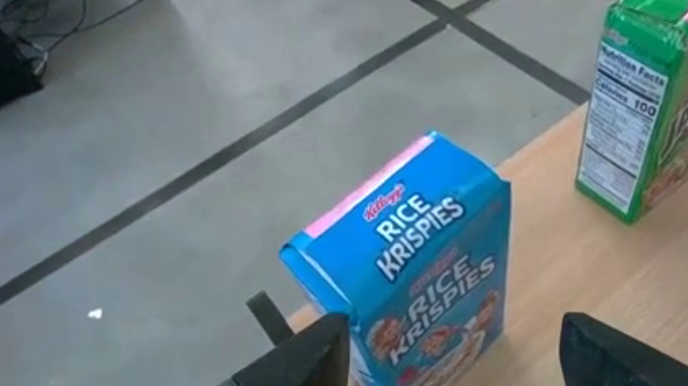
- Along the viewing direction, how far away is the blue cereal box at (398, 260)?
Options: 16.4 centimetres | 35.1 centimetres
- 16.4 centimetres
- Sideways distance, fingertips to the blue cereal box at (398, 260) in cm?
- left: 1.5 centimetres
